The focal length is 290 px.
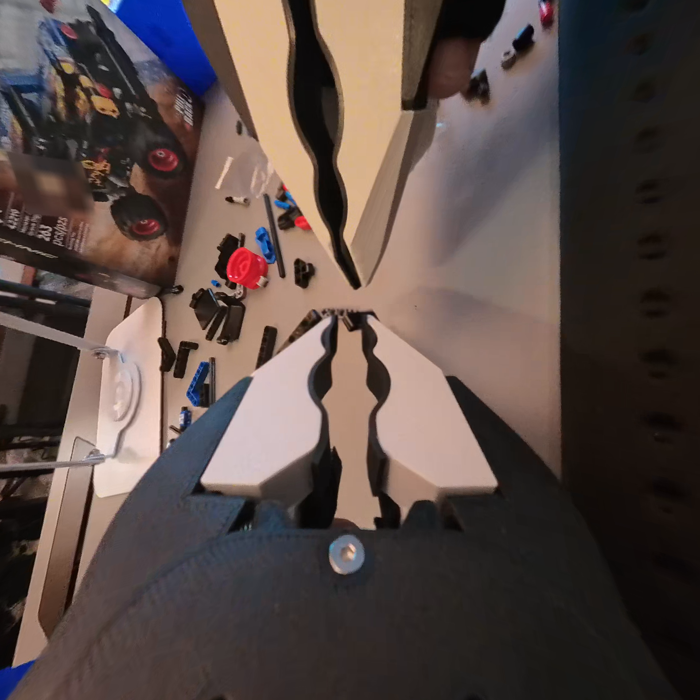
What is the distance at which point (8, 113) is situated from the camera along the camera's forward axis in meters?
0.238

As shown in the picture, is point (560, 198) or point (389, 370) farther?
point (560, 198)

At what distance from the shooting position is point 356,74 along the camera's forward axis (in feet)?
0.264

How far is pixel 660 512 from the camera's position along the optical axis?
3.74 inches

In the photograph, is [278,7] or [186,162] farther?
[186,162]

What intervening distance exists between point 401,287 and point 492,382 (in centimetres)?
7.8

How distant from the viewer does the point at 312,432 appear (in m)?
0.075

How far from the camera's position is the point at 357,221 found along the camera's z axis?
105mm

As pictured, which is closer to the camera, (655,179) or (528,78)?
(655,179)

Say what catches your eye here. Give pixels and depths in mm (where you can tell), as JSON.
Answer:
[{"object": "long black beam", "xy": [303, 329]}, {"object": "pale table", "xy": [473, 265], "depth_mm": 162}]

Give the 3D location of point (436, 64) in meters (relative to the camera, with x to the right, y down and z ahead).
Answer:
(0.027, -0.089, 0.092)

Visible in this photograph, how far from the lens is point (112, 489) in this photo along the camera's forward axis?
13.72 inches

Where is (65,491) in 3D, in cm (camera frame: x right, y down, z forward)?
(-42.4, 21.1, 43.8)

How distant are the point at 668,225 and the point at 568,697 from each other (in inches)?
5.57

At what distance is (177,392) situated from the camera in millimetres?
311

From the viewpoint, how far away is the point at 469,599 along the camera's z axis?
4.4cm

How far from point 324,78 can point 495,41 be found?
5.99 inches

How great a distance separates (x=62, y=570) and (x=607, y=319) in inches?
25.27
